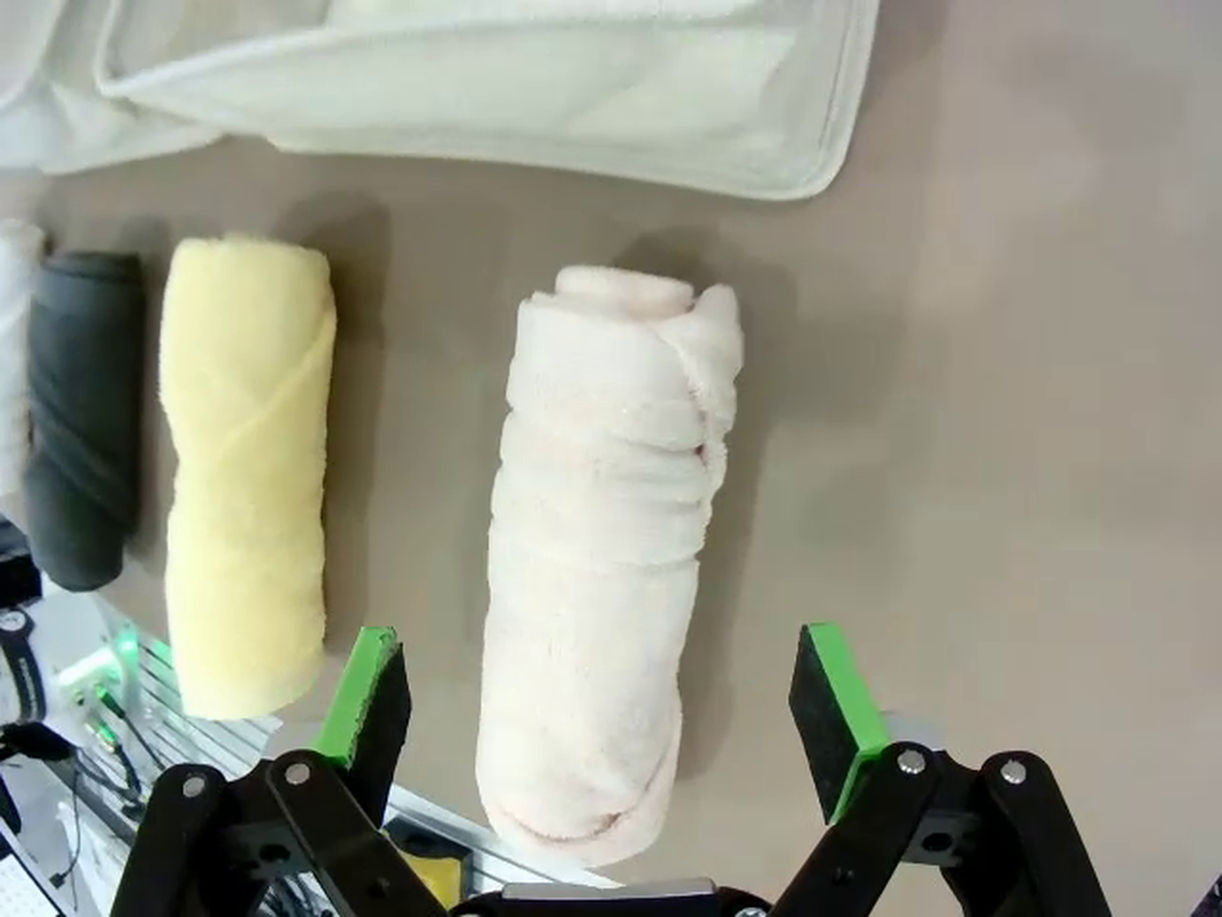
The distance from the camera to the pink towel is 0.205 m.
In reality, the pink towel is 0.068 m wide.
